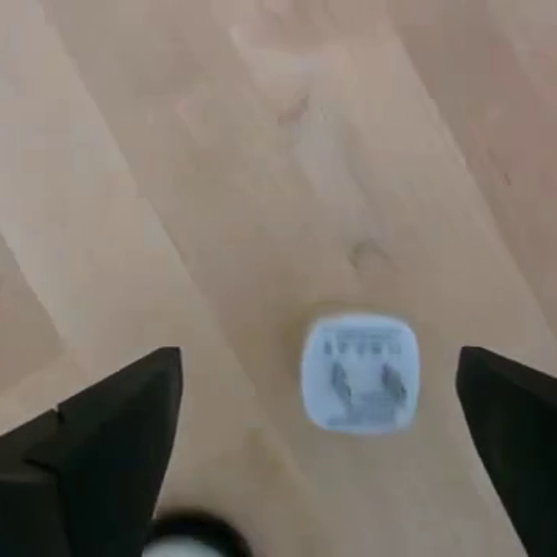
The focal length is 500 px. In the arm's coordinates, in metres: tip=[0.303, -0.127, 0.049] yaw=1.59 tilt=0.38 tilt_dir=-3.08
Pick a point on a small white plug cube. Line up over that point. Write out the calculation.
Small white plug cube: at (358, 372)
Spot straight below the gripper: (308, 348)
Offset right in the image ≈ 0.014 m
Offset up in the image ≈ -0.006 m
Image right, in the arm's axes = (cos(yaw), sin(yaw)) = (cos(1.59), sin(1.59)) = (-0.019, 1.000)
Image up, in the arm's axes = (-sin(yaw), cos(yaw)) = (-1.000, -0.019)
Move = offset right · image right + offset up · image up = 0.014 · (-0.019, 1.000) + (-0.006) · (-1.000, -0.019) = (0.006, 0.014) m
Target = tip + move = (0.303, -0.127) + (0.006, 0.014) = (0.309, -0.113) m
Distance to move = √(0.006² + 0.014²) = 0.015 m
Lined up to begin with (within 0.02 m)? 0.015 < 0.02, so yes
